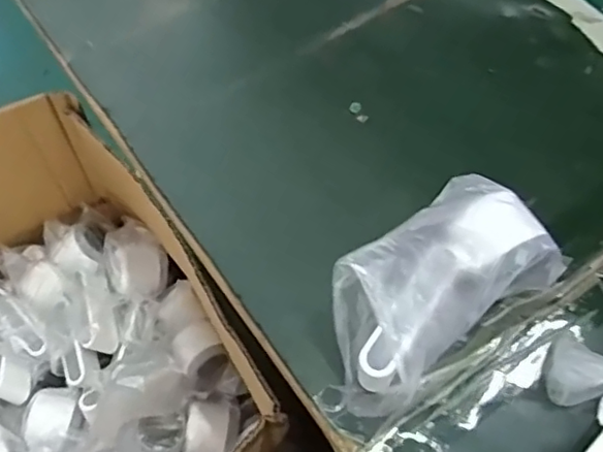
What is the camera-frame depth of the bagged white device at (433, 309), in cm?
39.5
